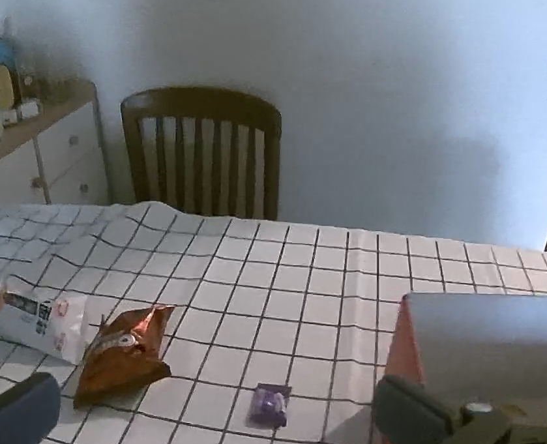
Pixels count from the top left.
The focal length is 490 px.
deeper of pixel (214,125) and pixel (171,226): Pixel (214,125)
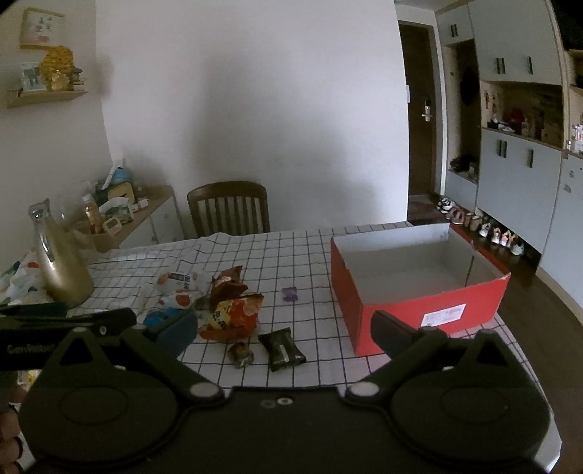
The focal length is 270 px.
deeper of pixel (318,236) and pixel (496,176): Pixel (496,176)
